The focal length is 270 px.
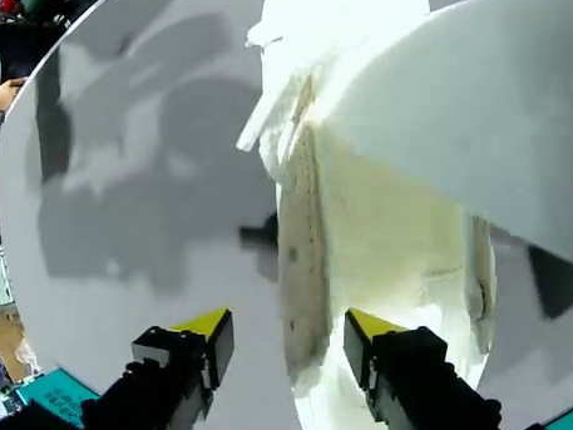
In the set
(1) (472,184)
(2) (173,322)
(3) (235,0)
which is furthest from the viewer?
(2) (173,322)

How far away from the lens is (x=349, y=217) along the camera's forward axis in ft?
0.475

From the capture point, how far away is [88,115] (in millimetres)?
219

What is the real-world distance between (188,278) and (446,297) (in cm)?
18.5

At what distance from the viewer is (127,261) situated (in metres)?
0.213

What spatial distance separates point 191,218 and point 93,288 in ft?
0.595

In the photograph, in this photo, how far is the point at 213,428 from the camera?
0.215 metres

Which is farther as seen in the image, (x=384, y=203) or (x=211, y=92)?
(x=211, y=92)

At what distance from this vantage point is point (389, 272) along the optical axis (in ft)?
0.474

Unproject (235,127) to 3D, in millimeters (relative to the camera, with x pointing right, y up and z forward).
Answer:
(-35, 59, 171)

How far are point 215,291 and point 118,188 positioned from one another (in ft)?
0.429

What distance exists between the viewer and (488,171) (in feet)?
0.415

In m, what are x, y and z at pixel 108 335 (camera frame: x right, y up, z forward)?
(-0.216, -0.143, 0.242)

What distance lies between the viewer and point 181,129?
7.23 inches

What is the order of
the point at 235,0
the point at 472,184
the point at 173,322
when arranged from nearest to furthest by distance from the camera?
the point at 472,184, the point at 235,0, the point at 173,322

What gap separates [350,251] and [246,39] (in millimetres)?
165

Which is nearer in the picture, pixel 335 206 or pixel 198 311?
pixel 335 206

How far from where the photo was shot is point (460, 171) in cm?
13.1

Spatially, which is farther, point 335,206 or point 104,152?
point 104,152

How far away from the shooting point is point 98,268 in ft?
0.754

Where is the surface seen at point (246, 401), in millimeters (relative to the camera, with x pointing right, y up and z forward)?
(-39, -169, 196)

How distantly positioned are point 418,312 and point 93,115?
0.342 meters
